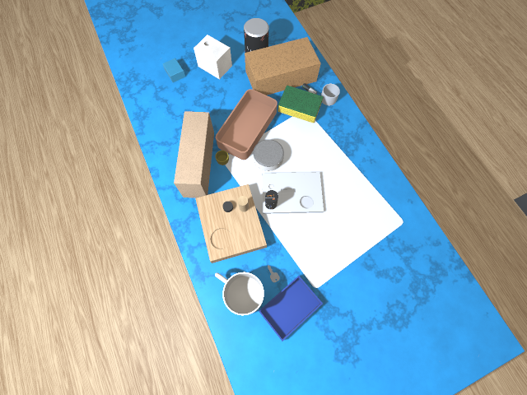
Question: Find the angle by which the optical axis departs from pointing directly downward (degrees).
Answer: 20 degrees

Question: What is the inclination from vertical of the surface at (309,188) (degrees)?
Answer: 90 degrees

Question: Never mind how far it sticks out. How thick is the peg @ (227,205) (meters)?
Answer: 0.026 meters

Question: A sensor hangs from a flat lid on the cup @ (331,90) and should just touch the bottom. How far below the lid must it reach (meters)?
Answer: 0.035 meters

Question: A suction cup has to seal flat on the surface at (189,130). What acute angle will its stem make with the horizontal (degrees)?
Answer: 90 degrees

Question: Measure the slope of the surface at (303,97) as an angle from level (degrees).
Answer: 0 degrees

